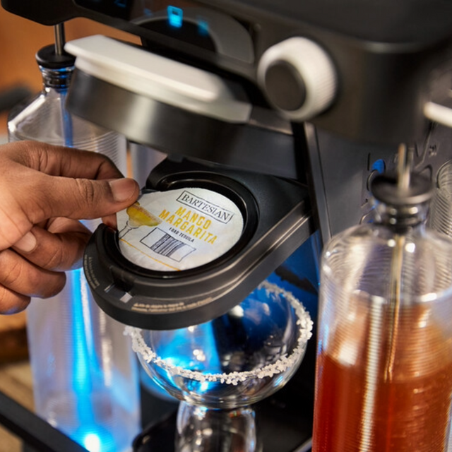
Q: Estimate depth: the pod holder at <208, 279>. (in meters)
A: 0.609
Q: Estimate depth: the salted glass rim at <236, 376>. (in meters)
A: 0.641
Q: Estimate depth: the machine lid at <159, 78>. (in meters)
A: 0.577
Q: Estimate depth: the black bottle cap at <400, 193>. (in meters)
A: 0.541
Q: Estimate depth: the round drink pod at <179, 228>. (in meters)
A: 0.651
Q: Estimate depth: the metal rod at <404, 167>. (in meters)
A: 0.545
